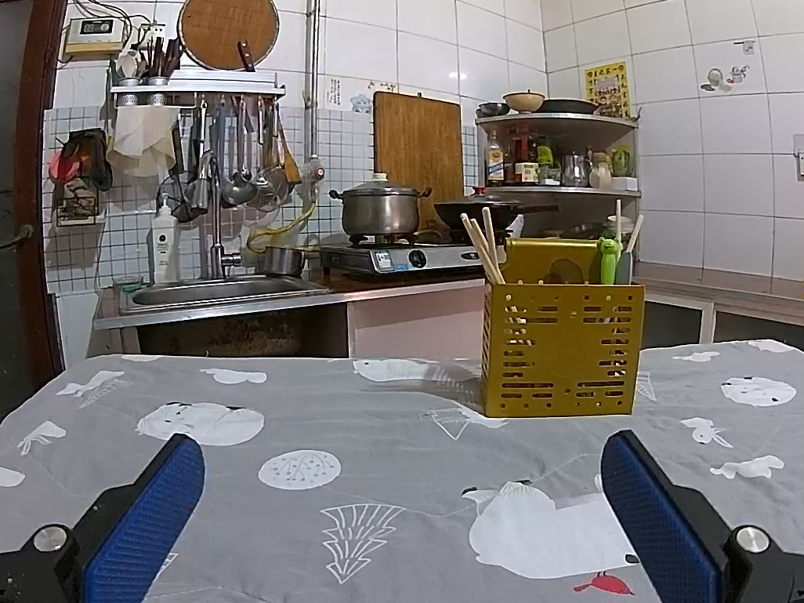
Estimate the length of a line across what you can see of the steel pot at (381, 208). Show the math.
True span ≈ 23.8 cm
Edges: (342, 209), (418, 203)
Span in pixels = √((418 − 342)² + (209 − 203)²) = 76 px
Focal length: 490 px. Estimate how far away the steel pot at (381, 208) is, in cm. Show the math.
Depth = focal length × true span / span in pixels = 490 × 23.8 / 76 = 153.4 cm
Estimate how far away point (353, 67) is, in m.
1.726
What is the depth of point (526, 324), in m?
0.432
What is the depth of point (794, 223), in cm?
138.1
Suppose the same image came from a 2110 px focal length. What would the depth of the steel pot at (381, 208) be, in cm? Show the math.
Depth = focal length × true span / span in pixels = 2110 × 23.8 / 76 = 660.8 cm
